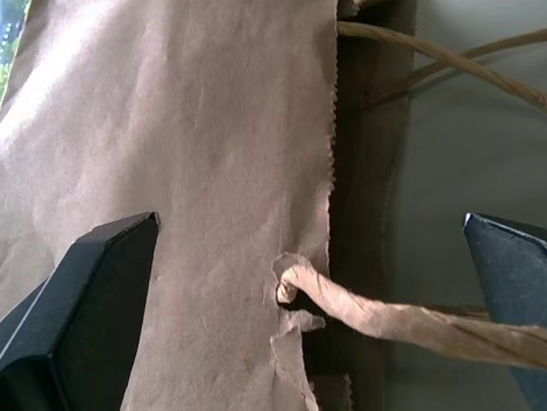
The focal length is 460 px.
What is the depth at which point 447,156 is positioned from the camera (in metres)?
0.135

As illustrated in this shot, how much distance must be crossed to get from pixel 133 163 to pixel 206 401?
7.9cm

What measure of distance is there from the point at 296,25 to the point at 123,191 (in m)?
0.075

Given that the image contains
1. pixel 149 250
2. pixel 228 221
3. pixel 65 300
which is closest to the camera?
pixel 65 300

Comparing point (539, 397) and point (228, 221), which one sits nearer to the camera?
point (539, 397)

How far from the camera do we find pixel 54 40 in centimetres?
21.0

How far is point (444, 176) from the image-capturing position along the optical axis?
0.134m

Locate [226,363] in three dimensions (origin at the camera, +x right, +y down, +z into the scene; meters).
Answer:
(-0.012, 0.039, 0.114)

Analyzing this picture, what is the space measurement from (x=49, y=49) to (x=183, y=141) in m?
0.113

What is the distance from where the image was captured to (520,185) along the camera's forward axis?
119 mm

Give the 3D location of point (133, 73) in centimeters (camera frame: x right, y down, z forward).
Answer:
(-5.1, -4.8, 16.6)

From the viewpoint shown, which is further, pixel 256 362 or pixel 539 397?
pixel 256 362

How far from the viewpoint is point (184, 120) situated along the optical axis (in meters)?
0.146

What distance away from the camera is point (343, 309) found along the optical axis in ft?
0.254

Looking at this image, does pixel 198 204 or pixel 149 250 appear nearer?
pixel 149 250

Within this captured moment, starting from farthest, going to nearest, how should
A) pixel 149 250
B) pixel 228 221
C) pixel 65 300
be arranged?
pixel 228 221 > pixel 149 250 > pixel 65 300

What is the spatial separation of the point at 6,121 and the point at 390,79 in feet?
0.556

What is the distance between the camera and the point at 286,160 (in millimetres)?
124

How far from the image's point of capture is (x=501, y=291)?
0.088 metres

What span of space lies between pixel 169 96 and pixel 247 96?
1.17 inches

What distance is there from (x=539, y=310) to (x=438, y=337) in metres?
0.023

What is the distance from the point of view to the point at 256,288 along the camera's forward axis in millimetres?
117

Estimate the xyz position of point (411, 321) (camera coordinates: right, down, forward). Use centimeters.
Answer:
(2.1, 1.7, 6.8)
